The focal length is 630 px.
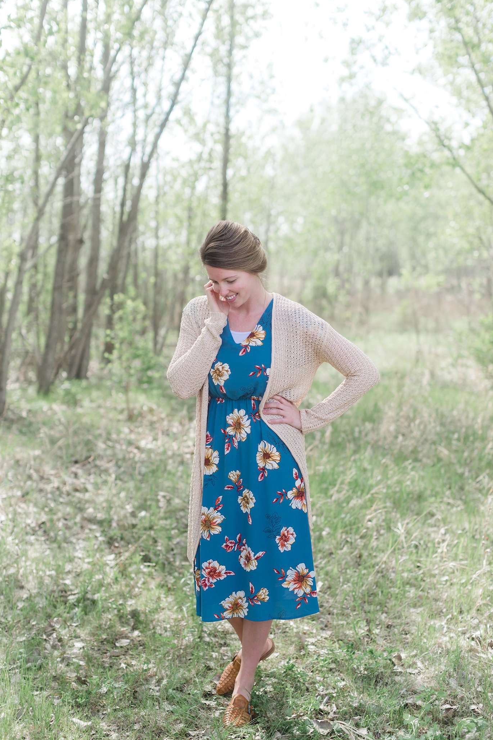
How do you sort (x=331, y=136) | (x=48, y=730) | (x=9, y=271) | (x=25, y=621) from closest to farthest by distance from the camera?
1. (x=48, y=730)
2. (x=25, y=621)
3. (x=9, y=271)
4. (x=331, y=136)

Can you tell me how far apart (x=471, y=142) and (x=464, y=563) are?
6.52 metres

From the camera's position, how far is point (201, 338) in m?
2.80

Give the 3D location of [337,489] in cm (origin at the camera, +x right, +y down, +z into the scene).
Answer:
(78, 101, 538)

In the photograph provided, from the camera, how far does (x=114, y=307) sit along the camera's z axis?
11.4 meters

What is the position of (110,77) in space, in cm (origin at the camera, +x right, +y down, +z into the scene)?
(-189, -405, 881)

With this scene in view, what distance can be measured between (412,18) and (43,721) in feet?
30.3

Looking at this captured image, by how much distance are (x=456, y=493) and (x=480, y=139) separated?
21.8 ft

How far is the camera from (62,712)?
9.36 ft

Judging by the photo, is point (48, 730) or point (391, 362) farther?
point (391, 362)

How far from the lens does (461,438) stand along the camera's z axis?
6.48m

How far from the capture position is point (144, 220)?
53.0 feet

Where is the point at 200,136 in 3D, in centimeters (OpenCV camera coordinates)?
(-91, -467, 1273)

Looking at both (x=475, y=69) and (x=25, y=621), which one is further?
(x=475, y=69)

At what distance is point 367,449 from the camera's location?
20.2 feet

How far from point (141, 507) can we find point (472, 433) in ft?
11.8

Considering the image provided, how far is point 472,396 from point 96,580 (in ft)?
20.5

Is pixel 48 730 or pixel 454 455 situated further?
pixel 454 455

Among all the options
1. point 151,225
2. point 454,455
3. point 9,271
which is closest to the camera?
point 454,455

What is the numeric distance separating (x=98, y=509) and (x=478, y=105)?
881cm

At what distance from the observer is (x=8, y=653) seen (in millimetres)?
3255

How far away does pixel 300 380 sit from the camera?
3000mm

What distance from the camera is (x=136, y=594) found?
4062 millimetres
